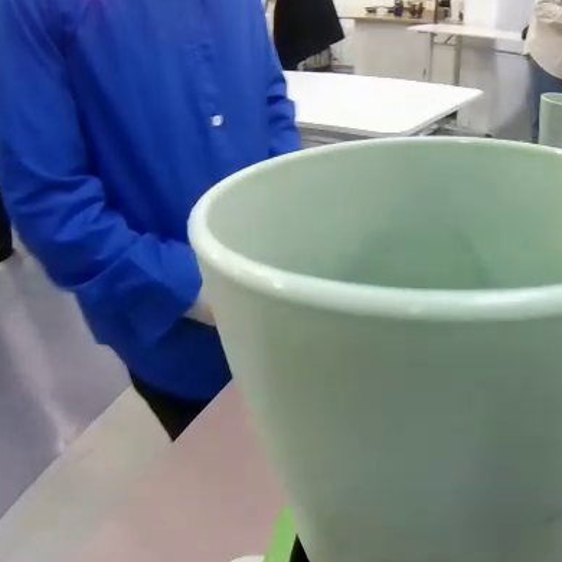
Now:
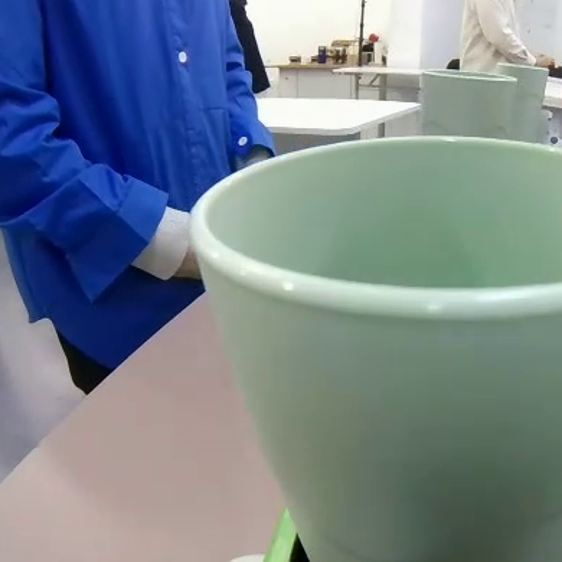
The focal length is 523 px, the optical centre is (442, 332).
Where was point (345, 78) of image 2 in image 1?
[419, 35]
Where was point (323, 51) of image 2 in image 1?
[400, 3]
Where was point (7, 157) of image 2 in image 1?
[61, 242]
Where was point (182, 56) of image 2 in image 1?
[216, 120]
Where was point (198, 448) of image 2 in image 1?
[222, 542]
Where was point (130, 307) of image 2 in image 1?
[181, 347]
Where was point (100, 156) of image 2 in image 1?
[147, 224]
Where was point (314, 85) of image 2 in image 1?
[389, 39]
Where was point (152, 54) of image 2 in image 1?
[187, 124]
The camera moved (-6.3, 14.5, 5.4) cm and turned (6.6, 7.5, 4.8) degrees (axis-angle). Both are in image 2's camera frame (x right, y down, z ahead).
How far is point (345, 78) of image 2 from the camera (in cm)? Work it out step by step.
In image 1: (419, 35)
Lens distortion: too large to triangulate
Depth by eye: about 382.5 cm
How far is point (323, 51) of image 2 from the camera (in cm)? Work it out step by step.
In image 1: (400, 3)
Lens distortion: too large to triangulate
Depth by eye: about 391.7 cm
